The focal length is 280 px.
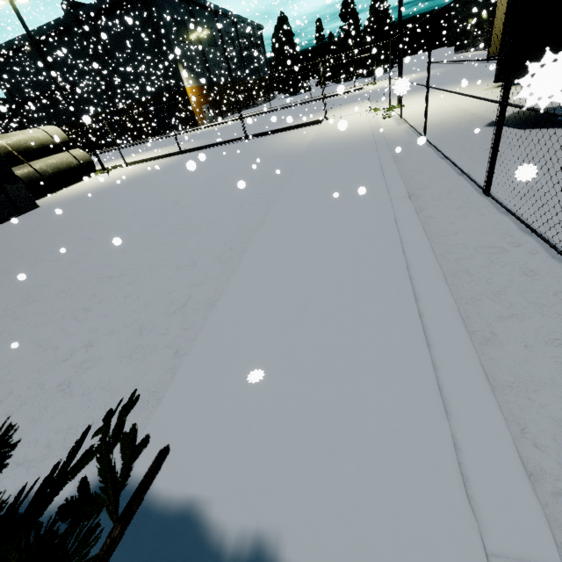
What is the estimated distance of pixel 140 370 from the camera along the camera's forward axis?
3363mm

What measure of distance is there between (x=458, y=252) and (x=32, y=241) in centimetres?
1217

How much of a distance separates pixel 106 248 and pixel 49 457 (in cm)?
570

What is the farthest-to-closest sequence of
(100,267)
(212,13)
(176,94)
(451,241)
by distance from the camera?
(212,13), (176,94), (100,267), (451,241)

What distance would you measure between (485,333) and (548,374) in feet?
1.80

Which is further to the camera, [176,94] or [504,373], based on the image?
[176,94]

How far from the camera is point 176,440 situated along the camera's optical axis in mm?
2379

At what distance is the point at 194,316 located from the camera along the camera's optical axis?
3990mm

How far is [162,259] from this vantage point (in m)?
5.88

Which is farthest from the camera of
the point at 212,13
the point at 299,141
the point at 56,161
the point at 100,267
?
the point at 212,13

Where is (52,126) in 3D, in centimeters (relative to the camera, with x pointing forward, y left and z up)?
(1981, 1613, 1087)

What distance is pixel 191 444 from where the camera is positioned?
232cm

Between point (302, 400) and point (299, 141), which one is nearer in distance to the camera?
point (302, 400)

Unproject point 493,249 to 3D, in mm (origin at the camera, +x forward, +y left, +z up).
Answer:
(3758, -2836, 417)

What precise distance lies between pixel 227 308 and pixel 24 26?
24901mm

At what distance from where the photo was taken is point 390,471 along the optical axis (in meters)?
1.88

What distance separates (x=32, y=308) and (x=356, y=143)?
1029 centimetres

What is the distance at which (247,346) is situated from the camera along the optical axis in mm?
3098

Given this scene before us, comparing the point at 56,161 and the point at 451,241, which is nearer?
the point at 451,241

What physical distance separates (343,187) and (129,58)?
4819 centimetres

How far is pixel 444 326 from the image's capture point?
2680mm

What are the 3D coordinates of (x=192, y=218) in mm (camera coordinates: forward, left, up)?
(7695, 2417, 1719)

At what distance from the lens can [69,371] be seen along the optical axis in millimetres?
3627
